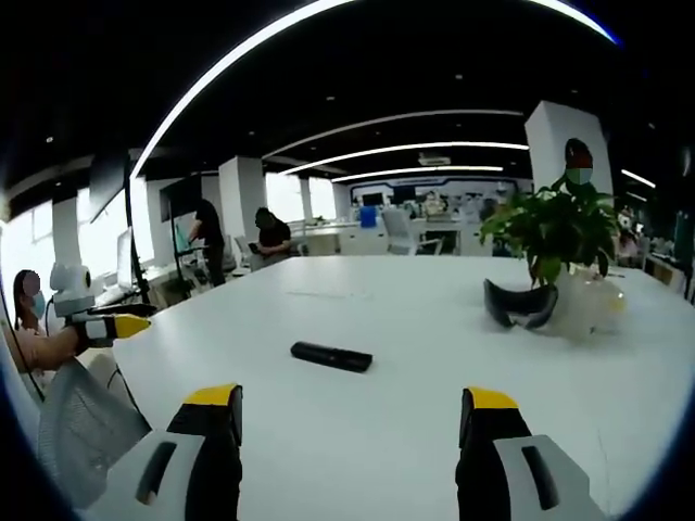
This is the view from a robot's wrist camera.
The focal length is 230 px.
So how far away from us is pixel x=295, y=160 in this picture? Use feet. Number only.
15.0

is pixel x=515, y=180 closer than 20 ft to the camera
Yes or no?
Yes.

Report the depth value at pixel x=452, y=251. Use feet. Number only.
8.1

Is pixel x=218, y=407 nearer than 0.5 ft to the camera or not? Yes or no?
Yes.

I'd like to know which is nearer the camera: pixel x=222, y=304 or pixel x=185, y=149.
pixel x=222, y=304

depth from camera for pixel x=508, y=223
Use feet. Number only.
1.4

